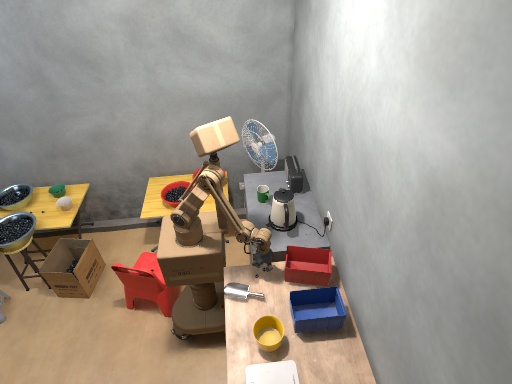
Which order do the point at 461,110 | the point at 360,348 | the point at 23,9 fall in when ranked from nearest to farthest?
the point at 461,110, the point at 360,348, the point at 23,9

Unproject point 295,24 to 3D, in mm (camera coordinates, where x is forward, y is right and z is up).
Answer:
(2370, 278, 1177)

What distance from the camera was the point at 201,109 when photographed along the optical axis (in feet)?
9.053

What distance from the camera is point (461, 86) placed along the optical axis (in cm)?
74.1

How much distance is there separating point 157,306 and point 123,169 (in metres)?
1.250

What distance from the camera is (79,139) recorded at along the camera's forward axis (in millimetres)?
2825

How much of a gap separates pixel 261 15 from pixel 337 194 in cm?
144.0

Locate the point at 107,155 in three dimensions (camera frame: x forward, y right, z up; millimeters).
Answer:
(2951, -1299, 319)

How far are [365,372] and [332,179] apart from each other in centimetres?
91.0

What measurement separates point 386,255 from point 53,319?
8.527ft

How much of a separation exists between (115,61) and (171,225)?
1.335m

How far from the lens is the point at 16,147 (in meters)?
2.815

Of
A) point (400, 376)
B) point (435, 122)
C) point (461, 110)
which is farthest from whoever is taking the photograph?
point (400, 376)

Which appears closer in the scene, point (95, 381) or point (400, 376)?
point (400, 376)

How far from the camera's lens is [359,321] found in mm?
1558

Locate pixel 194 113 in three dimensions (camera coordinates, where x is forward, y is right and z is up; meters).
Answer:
(2.776, -0.506, 0.646)

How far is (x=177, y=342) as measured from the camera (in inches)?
96.62

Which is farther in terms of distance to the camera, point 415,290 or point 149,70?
point 149,70

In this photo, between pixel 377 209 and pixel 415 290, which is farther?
pixel 377 209

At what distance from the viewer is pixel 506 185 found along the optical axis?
0.641 meters

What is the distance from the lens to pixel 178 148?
2.976 meters

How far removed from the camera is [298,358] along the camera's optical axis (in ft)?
4.882

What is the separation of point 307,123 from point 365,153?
100.5 cm
